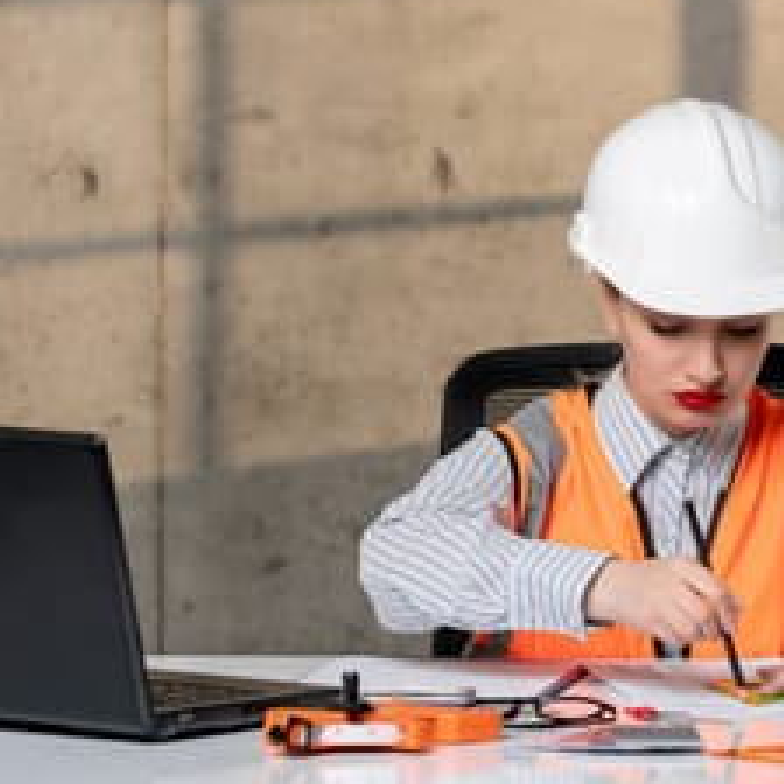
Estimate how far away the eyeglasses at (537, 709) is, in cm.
416.2
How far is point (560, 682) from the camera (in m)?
4.384
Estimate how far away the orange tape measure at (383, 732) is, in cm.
394.8
